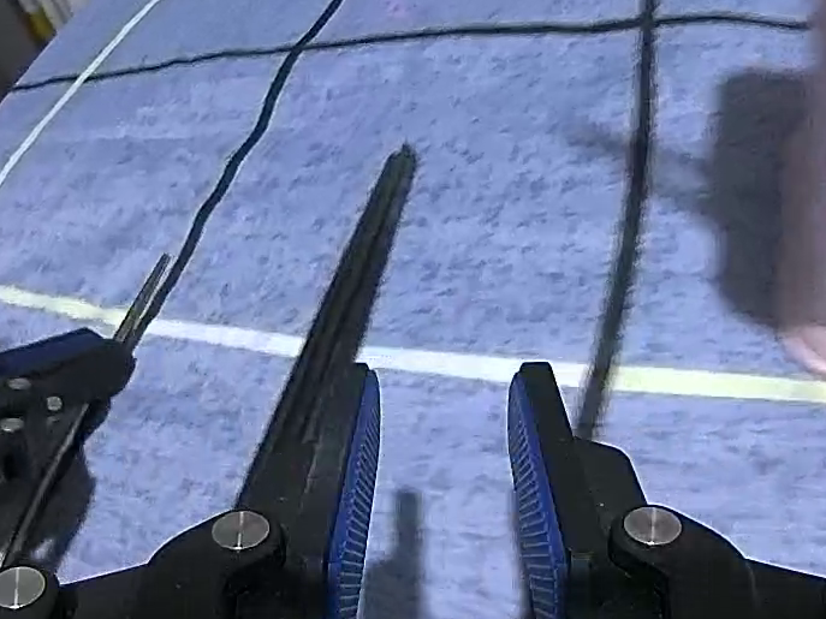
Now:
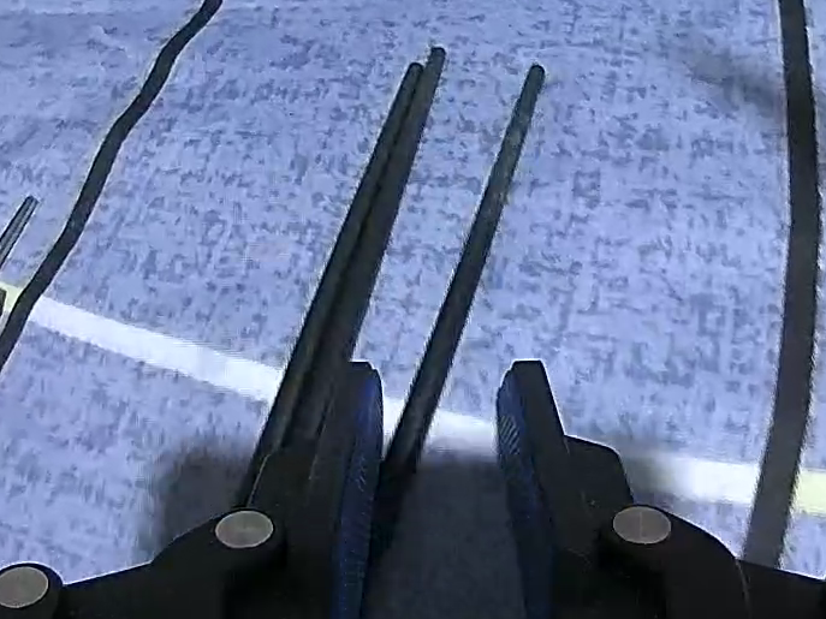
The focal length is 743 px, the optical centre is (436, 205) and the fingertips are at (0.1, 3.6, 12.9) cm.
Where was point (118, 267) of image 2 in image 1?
[203, 294]
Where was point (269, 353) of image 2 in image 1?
[299, 331]
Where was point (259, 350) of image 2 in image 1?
[292, 328]
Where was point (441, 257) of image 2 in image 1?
[403, 265]
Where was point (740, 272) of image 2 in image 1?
[584, 255]
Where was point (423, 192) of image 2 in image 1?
[393, 231]
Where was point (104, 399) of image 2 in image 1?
[195, 370]
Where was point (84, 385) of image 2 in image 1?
[183, 362]
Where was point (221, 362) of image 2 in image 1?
[268, 338]
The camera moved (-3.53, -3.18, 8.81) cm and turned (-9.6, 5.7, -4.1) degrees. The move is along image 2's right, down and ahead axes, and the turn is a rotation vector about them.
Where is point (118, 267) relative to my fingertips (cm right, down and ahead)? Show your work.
In image 1: (203, 294)
Lens distortion: significant, but it mostly cancels in the depth
Corrected for the turn = (203, 294) rotated by (9.6, -5.7, 4.1) degrees = (118, 150)
Shift in y = 150 - 267 = -117 px
Pixels from centre = 150 - 205 = -55 px
Depth = (focal length * move down - pixels from centre * move ahead) / shift = (743 * (-3.18) - (-55) * 8.81) / (-117) = (-2362.74 - (-484.55)) / (-117) = -1878.19 / (-117) = 16.1 cm
Right of the camera ~ -7.4 cm
Down from the camera ~ 1.4 cm
From the fingertips = (right, down, depth) - fingertips = (-7.4, 1.4, 16.1) - (0.1, 3.6, 12.9) = (-7.5, -2.2, 3.2) cm
If I closed now, would that point be between the fingertips? no
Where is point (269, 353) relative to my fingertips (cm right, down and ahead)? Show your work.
In image 1: (299, 331)
Lens distortion: small
Corrected for the turn = (299, 331) rotated by (9.6, -5.7, 4.1) degrees = (219, 194)
Shift in y = 194 - 353 = -159 px
Pixels from centre = 194 - 205 = -11 px
Depth = (focal length * move down - pixels from centre * move ahead) / shift = (743 * (-3.18) - (-11) * 8.81) / (-159) = (-2362.74 - (-96.91)) / (-159) = -2265.83 / (-159) = 14.3 cm
Right of the camera = (x - centre x) * depth / focal length = (269 - 436) * 14.3 / 743 = -3.2 cm
Down from the camera = (y - centre y) * depth / focal length = (353 - 205) * 14.3 / 743 = 2.8 cm
From the fingertips = (right, down, depth) - fingertips = (-3.2, 2.8, 14.3) - (0.1, 3.6, 12.9) = (-3.3, -0.8, 1.4) cm
If I closed now, would that point be between the fingertips? maybe
